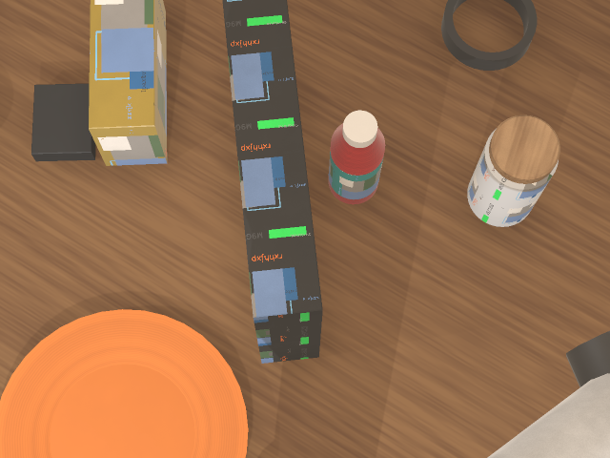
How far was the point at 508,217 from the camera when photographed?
1063mm

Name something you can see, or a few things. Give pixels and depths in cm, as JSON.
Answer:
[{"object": "bottle", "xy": [355, 158], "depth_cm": 100.2}]

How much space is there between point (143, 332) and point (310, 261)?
0.240m

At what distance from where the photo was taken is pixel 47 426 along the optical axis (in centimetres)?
103.7

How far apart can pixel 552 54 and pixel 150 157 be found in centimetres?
42.0

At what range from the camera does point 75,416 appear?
3.414 feet

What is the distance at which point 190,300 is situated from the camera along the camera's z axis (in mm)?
1077

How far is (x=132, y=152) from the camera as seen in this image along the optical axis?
3.555 feet

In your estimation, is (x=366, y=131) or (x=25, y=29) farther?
(x=25, y=29)

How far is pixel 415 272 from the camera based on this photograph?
1.086m

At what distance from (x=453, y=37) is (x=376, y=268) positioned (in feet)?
0.809

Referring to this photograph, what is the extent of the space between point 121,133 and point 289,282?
256 millimetres

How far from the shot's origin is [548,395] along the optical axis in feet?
3.450

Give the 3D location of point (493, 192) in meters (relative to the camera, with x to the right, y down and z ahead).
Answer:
(0.169, -0.033, 1.019)

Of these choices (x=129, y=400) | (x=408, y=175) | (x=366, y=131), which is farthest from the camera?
(x=408, y=175)

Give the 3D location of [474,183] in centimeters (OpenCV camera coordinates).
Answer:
(15.8, -4.2, 106.0)

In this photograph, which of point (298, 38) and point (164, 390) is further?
point (298, 38)

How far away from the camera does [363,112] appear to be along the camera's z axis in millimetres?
983
